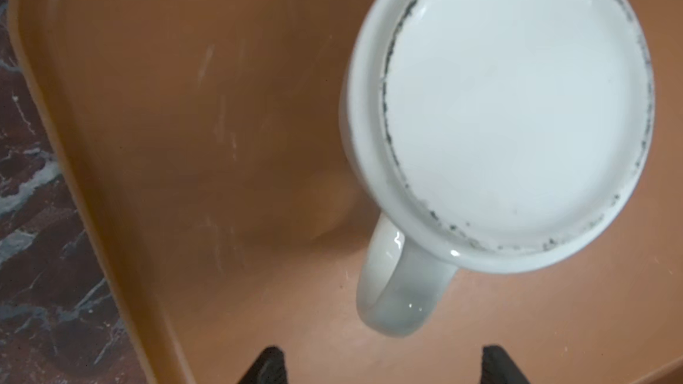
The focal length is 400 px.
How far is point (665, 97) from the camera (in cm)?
19.3
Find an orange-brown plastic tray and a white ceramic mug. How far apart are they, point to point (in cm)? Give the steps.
Orange-brown plastic tray: at (188, 8), depth ≈ 16.1 cm
White ceramic mug: at (497, 111), depth ≈ 9.5 cm
Gap in the image plane ≈ 11.6 cm
Depth gap = 16.1 - 9.5 = 6.6 cm
Total distance = √(gap in the image plane² + depth gap²) = √(11.6² + 6.6²) = 13.3 cm
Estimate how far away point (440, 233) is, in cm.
9.5
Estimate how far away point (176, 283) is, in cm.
16.3
